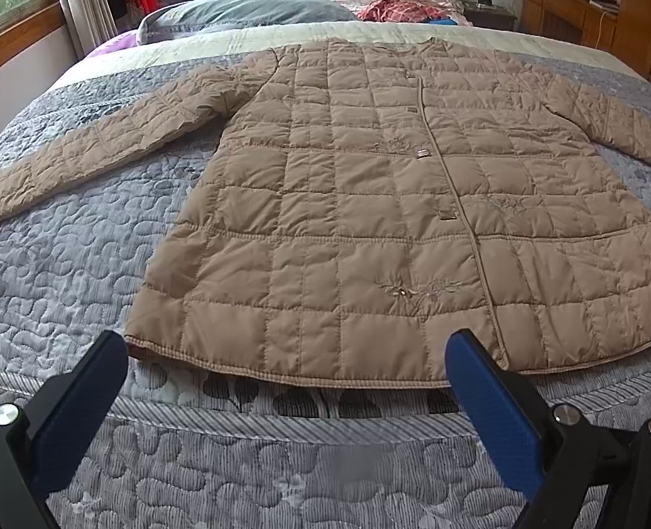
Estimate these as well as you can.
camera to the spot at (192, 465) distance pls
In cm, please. 20.7 cm
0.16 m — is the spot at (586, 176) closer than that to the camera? No
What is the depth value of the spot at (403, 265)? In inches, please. 10.9 in
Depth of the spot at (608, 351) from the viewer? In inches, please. 9.0 in
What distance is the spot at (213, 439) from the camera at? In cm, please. 21.9 cm
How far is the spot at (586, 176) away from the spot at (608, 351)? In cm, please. 20.3 cm
